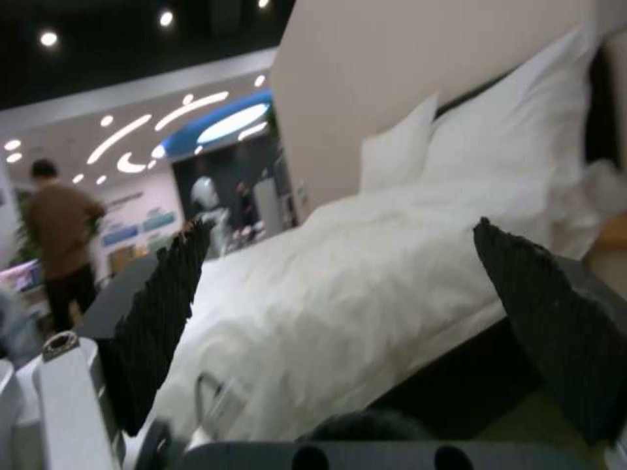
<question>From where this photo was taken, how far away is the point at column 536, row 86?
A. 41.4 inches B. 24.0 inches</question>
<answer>A. 41.4 inches</answer>
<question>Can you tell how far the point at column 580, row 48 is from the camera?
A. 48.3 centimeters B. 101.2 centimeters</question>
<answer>B. 101.2 centimeters</answer>
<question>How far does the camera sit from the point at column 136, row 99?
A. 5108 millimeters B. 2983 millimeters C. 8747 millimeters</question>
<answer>A. 5108 millimeters</answer>
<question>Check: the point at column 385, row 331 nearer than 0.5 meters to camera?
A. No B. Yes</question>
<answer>A. No</answer>
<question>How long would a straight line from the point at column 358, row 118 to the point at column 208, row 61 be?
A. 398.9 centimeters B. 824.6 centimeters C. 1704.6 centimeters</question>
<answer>A. 398.9 centimeters</answer>
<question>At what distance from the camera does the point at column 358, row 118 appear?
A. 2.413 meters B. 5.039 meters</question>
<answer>A. 2.413 meters</answer>
